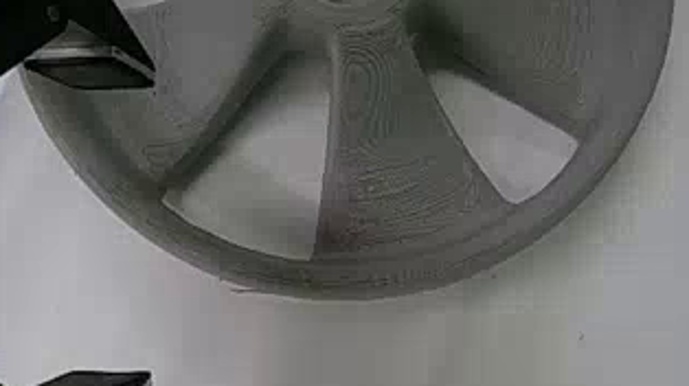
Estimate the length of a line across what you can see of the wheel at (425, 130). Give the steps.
Real span ≈ 24.8 cm
Edges: (49, 130), (633, 130)
Span in the image = 633 - 49 = 584 px
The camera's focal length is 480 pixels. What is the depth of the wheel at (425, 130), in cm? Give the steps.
Distance = focal length * real span / span in the image = 480 * 24.8 / 584 = 20.4 cm
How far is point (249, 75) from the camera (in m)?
0.223
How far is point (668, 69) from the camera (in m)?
0.259
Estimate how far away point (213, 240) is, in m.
0.196
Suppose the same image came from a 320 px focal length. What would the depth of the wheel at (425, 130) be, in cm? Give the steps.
Distance = focal length * real span / span in the image = 320 * 24.8 / 584 = 13.6 cm
